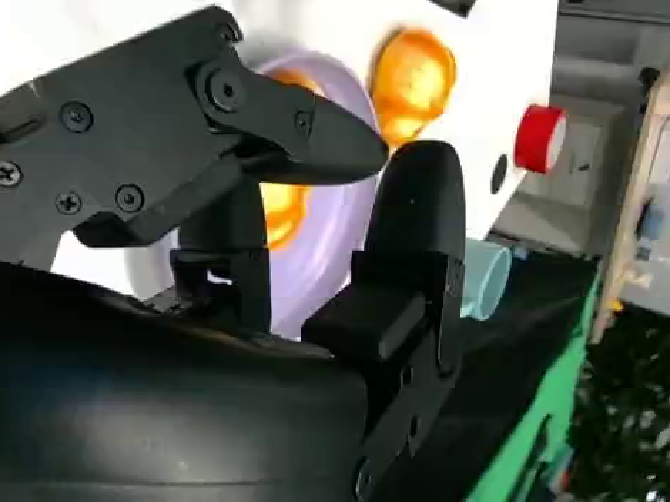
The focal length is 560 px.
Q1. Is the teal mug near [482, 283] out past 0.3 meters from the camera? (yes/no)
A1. Yes.

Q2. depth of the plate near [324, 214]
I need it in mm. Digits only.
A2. 414

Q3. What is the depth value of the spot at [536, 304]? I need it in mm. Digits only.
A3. 1103

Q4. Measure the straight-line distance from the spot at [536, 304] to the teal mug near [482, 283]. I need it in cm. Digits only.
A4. 65.8

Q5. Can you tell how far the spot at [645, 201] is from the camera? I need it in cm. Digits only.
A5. 206.1

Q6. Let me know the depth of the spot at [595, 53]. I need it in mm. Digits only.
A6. 2118

